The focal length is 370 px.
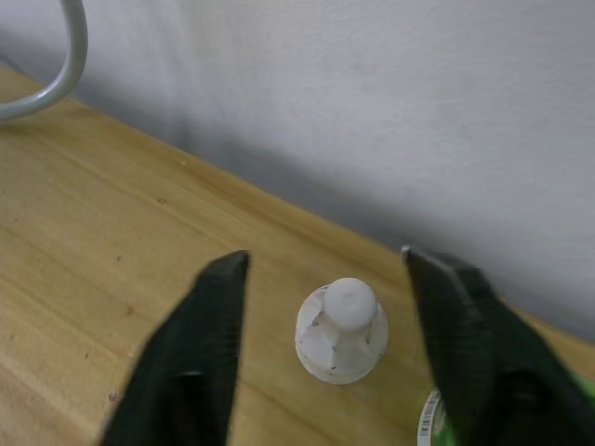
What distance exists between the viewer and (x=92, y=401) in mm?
115

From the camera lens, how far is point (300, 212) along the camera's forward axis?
0.531ft

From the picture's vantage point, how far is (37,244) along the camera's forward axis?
14.7cm

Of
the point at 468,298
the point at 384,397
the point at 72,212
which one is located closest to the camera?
the point at 468,298

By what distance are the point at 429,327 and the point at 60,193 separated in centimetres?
16.0

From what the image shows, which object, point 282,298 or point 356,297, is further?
point 282,298

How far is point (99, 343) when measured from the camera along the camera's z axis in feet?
0.415

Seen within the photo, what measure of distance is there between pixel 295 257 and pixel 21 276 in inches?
4.19

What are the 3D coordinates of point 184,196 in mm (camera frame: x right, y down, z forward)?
(-51, -11, 163)

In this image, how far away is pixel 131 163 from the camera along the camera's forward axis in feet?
0.563

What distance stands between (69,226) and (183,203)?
1.88 inches

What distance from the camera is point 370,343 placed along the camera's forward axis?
0.107m

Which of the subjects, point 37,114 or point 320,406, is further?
point 37,114

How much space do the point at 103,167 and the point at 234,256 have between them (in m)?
0.109

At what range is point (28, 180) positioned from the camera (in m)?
0.162

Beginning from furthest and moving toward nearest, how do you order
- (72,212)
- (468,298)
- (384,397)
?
(72,212)
(384,397)
(468,298)

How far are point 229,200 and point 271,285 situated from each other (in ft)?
0.156

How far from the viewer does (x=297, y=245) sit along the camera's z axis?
0.493 ft

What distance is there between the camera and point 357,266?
0.145 metres

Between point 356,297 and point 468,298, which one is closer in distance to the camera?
point 468,298

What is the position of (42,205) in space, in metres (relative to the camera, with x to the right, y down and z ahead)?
(-0.111, -0.007, 0.157)

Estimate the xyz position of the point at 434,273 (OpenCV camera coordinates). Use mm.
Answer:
(31, 12, 84)
